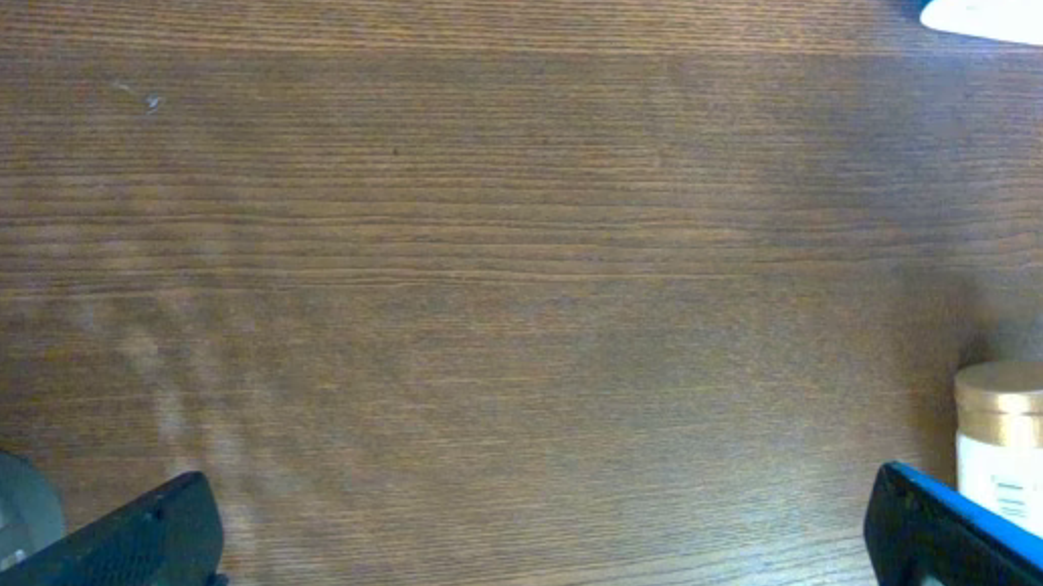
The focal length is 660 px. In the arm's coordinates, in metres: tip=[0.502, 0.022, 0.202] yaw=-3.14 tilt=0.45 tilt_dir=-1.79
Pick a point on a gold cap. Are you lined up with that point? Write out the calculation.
Gold cap: pixel (1019, 397)
Where the gripper would land: (498, 337)
Gap right in the image ≈ 0.241 m
Gap up in the image ≈ -0.025 m
Image right, in the arm's axes = (cos(yaw), sin(yaw)) = (cos(-3.14), sin(-3.14)) = (-1.000, -0.002)
Image up, in the arm's axes = (-sin(yaw), cos(yaw)) = (0.002, -1.000)
Move = gap right * image right + gap up * image up = 0.241 * (-1.000, -0.002) + (-0.025) * (0.002, -1.000) = (-0.241, 0.025) m
Target = tip + move = (0.502, 0.022) + (-0.241, 0.025) = (0.261, 0.047) m
Distance to move = sqrt((-0.241)^2 + 0.025^2) = 0.242 m
Lined up (within 0.02 m)? 0.242 >= 0.02, so no
